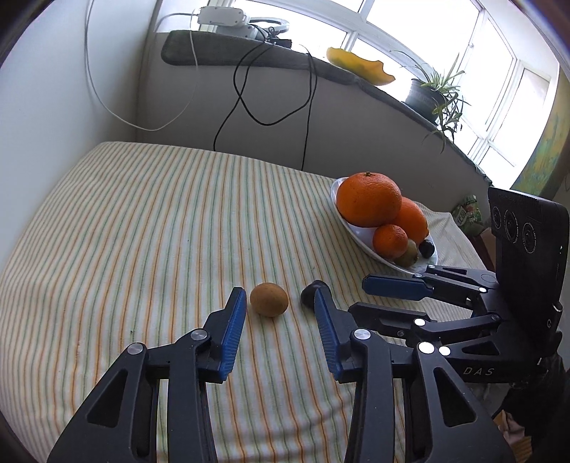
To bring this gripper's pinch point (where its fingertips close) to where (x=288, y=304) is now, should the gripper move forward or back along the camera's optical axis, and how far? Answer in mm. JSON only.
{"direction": "forward", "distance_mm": 42}

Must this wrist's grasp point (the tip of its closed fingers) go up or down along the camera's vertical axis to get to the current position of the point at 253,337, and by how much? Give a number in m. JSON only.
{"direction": "down", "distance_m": 0.037}

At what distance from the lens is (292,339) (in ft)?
0.489

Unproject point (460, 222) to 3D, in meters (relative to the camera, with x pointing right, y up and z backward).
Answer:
(0.782, 0.062, -0.711)

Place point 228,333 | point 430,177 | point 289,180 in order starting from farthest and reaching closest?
point 430,177, point 289,180, point 228,333

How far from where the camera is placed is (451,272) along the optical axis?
0.146 m

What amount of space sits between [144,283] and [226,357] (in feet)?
0.356

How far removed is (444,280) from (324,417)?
135mm

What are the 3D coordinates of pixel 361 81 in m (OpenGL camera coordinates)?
(0.185, 0.353, -0.383)

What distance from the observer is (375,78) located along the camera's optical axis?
0.387 meters

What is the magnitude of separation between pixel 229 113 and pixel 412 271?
44.3 cm

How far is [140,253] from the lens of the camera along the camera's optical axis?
15.5 cm

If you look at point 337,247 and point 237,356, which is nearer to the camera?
point 237,356

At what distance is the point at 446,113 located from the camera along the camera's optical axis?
373 mm

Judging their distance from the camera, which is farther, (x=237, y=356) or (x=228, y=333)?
(x=237, y=356)

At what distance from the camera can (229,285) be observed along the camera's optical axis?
0.169 metres

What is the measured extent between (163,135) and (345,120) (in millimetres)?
431

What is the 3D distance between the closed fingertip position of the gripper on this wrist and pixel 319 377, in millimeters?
73

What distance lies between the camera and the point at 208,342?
7.5 centimetres

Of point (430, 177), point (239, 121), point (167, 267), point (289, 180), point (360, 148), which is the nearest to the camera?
point (167, 267)

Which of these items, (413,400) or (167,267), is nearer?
(413,400)

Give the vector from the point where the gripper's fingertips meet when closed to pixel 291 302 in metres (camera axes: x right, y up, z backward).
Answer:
(0.009, -0.020, -0.045)

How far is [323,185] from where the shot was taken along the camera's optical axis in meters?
0.331

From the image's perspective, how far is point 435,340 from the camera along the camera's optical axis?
8.7 cm

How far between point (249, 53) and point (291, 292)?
431 millimetres

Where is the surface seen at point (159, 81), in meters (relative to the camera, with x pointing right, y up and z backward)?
(-0.255, 0.326, -0.319)

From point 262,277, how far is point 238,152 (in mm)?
390
